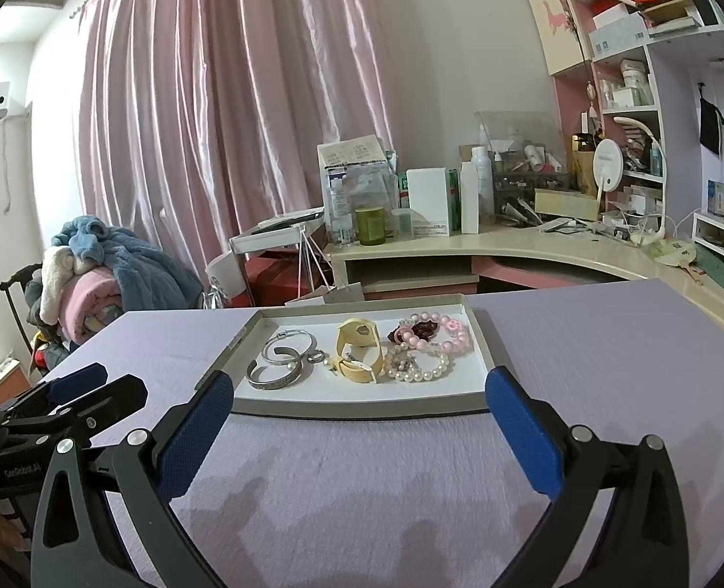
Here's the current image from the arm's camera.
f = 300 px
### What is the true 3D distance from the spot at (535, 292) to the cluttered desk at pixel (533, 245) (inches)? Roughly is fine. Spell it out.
Twelve inches

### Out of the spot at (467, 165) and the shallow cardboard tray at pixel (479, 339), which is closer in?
The shallow cardboard tray at pixel (479, 339)

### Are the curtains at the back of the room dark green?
No, they're pink.

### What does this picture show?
A black gripper with blue pads reaches toward bracelets and other accessories in a shallow box on a cloth-covered table, with curtains and a cluttered desk behind.

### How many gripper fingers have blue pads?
Two gripper fingers have blue pads.

